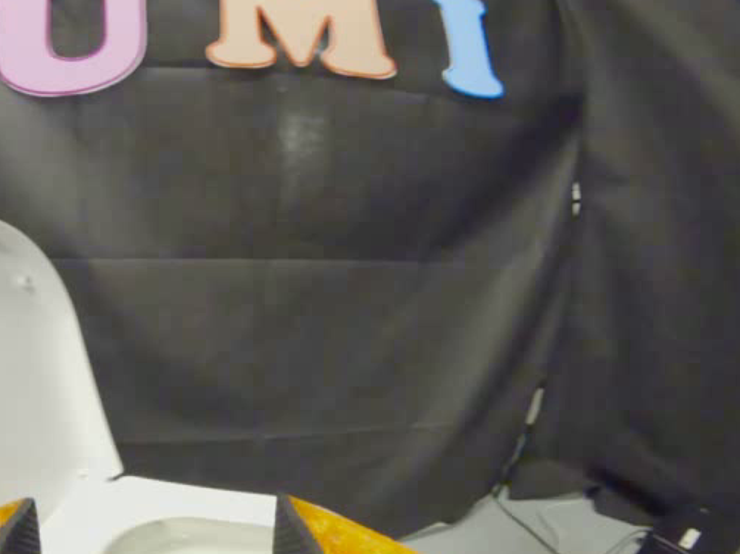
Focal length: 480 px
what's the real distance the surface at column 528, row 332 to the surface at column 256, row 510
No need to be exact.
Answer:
Somewhere around 80cm.
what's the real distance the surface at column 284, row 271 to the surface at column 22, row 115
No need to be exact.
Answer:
Somewhere around 55cm.
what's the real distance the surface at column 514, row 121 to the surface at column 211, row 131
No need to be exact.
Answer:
Somewhere around 66cm.
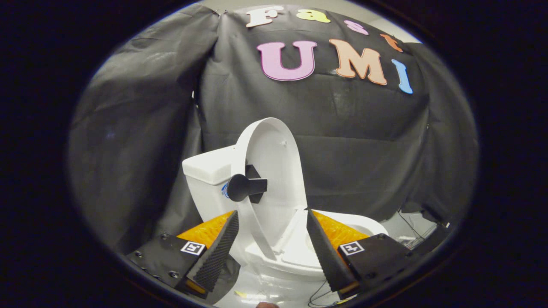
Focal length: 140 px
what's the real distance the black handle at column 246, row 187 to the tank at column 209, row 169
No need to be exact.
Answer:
Somewhere around 9cm.
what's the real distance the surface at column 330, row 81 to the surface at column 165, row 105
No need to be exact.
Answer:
Somewhere around 77cm.
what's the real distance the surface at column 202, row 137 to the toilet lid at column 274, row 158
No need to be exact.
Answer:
Somewhere around 47cm.
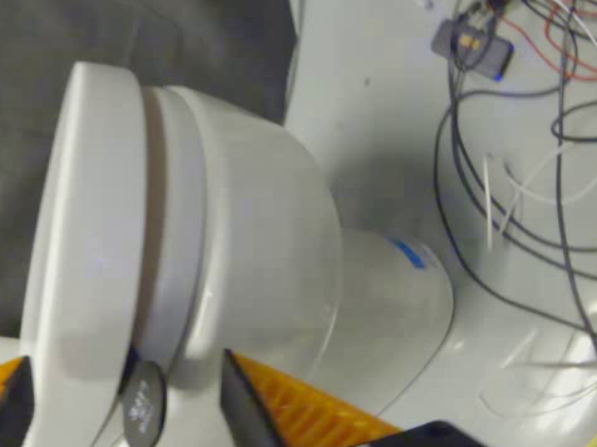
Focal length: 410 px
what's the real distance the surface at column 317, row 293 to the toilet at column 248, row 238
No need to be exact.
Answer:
Somewhere around 7cm.
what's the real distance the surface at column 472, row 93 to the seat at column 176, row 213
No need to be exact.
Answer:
Somewhere around 50cm.
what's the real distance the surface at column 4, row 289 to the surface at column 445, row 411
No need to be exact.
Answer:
Somewhere around 77cm.
